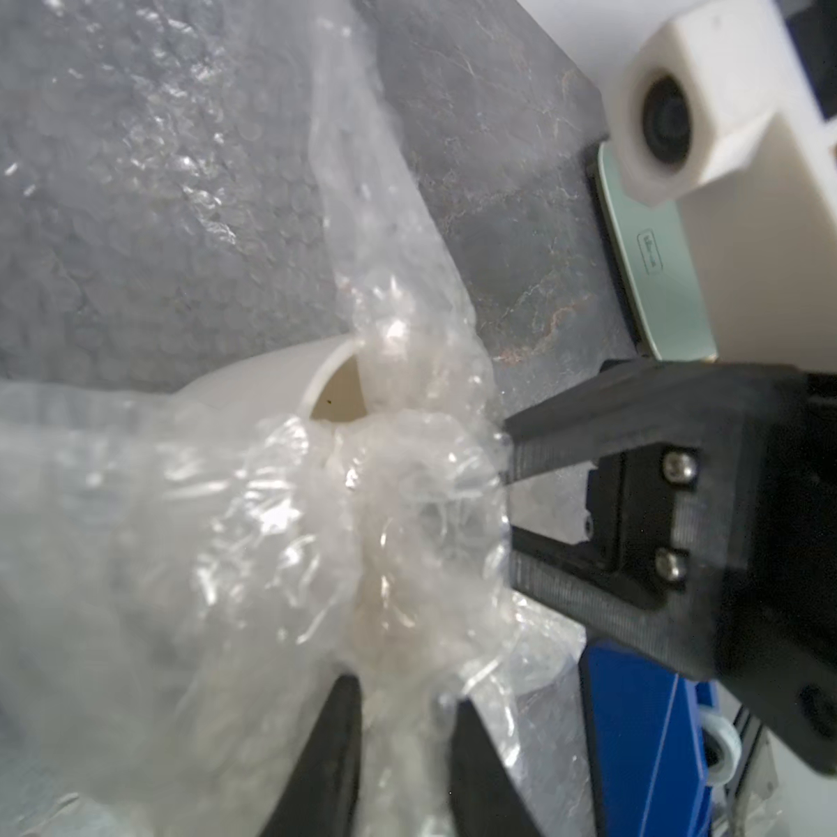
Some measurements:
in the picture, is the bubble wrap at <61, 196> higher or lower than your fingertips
Higher.
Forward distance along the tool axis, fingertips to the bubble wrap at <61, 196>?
Approximately 3.9 in.
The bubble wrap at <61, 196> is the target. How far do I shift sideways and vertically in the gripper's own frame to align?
Left by 4.1 in, then up by 3.2 in.
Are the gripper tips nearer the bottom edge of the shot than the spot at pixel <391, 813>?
No.
